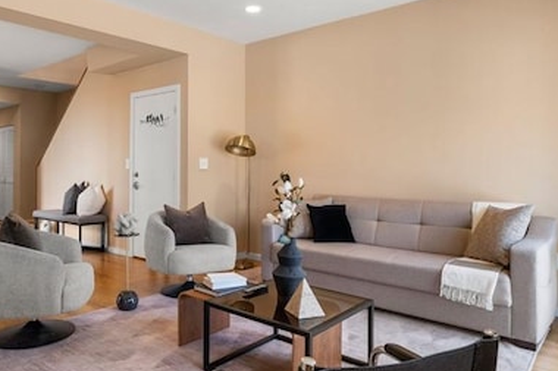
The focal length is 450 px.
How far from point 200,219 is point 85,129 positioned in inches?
122

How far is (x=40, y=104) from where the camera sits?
326 inches

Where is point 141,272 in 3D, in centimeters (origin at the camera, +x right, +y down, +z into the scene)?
(-148, 92, 468)

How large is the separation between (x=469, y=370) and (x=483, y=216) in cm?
267

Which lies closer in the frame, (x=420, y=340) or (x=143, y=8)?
(x=420, y=340)

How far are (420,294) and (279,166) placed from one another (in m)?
2.25

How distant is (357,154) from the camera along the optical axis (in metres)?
4.61

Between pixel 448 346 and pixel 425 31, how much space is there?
2659 mm

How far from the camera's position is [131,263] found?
5057 millimetres

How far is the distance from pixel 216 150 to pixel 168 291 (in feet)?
5.77

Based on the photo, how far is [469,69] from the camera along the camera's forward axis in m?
3.98

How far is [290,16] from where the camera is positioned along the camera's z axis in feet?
14.6

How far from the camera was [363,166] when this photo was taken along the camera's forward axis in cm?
458

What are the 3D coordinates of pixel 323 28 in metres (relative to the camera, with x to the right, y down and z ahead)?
(0.45, -1.67, 4.77)

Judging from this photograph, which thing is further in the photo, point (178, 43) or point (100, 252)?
point (100, 252)

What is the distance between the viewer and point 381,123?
4461 mm

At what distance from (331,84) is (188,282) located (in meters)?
2.50

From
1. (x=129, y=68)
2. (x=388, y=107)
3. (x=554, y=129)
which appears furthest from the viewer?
(x=129, y=68)

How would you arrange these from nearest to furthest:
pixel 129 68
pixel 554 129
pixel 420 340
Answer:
pixel 420 340
pixel 554 129
pixel 129 68

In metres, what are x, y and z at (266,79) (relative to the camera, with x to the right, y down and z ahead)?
(-0.16, -1.24, 5.21)

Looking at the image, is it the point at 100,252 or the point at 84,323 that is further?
the point at 100,252

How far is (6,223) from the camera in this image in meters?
2.70

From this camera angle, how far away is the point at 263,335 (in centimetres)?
308
